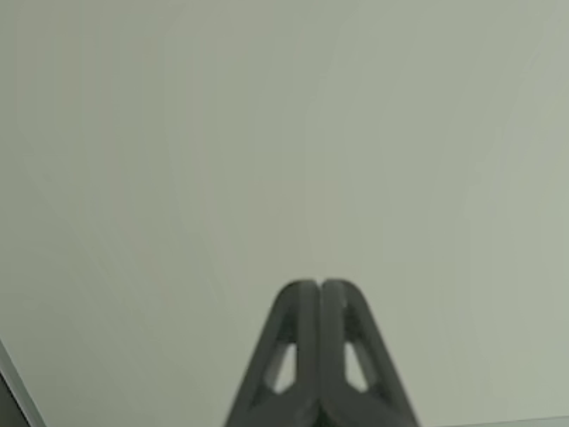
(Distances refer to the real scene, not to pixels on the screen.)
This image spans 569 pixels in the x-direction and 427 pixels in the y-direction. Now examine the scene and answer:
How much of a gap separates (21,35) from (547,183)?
51.2cm

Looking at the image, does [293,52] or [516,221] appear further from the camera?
[516,221]

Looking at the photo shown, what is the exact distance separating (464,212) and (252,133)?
23.0cm

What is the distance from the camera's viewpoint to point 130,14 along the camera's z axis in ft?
2.035

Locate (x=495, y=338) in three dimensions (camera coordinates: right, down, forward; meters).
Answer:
(0.246, 0.147, 0.789)

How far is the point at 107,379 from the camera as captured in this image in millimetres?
857

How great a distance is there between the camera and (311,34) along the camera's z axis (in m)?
0.618

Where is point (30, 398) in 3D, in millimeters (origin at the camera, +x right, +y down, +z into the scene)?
(-320, 233, 881)

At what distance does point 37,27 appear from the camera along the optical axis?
0.631 m

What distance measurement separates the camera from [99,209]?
726 millimetres

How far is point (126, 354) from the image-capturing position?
832 mm

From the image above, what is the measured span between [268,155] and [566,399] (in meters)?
0.494

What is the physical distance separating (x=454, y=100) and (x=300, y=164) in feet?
0.522

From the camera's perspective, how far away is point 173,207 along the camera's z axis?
719 mm

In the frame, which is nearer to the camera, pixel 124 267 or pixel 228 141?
pixel 228 141

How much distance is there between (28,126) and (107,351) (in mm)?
291

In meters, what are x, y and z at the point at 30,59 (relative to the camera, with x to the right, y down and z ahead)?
(-0.228, -0.138, 0.646)

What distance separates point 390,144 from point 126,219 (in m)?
0.283

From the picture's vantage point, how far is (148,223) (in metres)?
0.732

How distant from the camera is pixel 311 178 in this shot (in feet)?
2.270
